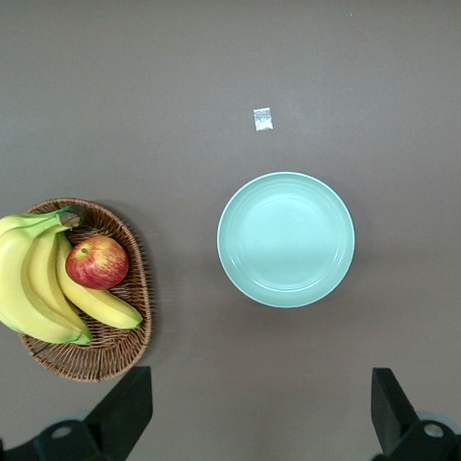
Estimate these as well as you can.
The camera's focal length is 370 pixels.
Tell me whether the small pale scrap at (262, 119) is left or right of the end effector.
Left, judging by the image.
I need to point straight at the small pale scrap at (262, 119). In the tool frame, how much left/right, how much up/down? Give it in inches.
You'd move 1.0in left and 7.6in up.
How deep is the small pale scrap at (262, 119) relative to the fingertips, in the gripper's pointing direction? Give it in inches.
Close to 15.2in.
